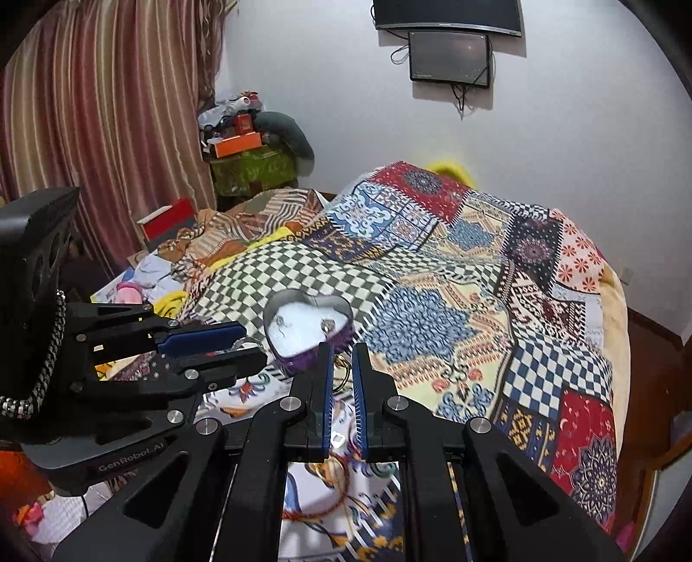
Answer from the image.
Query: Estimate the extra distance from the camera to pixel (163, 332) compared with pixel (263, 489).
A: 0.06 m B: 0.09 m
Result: B: 0.09 m
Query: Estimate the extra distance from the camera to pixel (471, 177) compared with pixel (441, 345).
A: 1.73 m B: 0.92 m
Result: B: 0.92 m
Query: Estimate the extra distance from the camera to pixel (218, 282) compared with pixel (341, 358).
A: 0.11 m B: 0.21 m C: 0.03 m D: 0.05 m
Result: A: 0.11 m
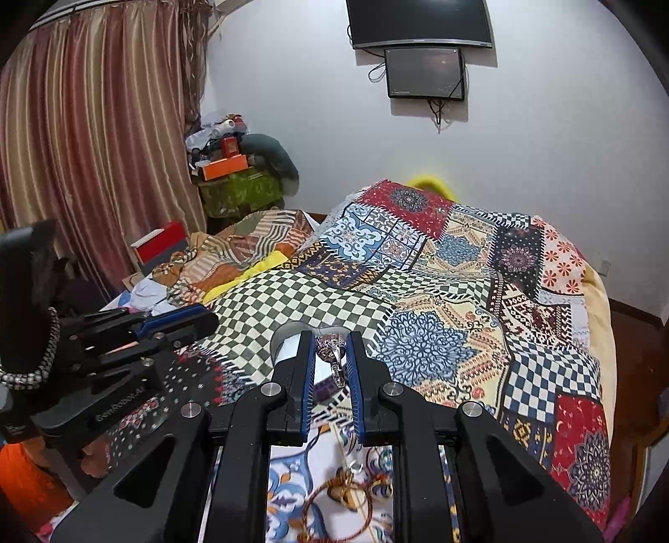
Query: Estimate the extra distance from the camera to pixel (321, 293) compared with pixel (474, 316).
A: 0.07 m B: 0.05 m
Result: A: 0.07 m
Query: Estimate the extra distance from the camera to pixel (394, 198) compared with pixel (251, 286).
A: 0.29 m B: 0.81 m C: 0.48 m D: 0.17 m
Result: A: 0.29 m
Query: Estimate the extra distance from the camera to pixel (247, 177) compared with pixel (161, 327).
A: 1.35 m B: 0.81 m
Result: A: 1.35 m
